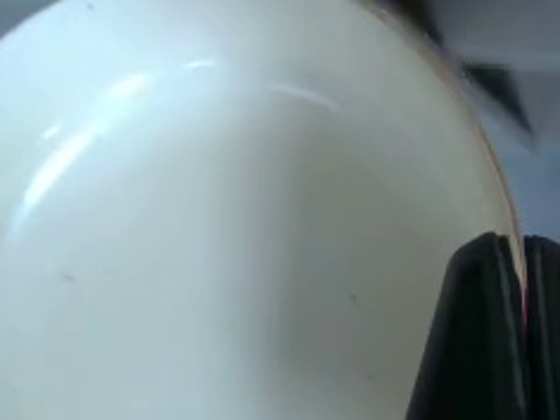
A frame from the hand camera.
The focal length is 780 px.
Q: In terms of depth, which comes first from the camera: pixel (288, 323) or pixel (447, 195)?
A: Pixel (447, 195).
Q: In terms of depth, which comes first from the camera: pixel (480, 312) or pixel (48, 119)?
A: Pixel (480, 312).
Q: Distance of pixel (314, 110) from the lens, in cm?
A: About 16.6cm.
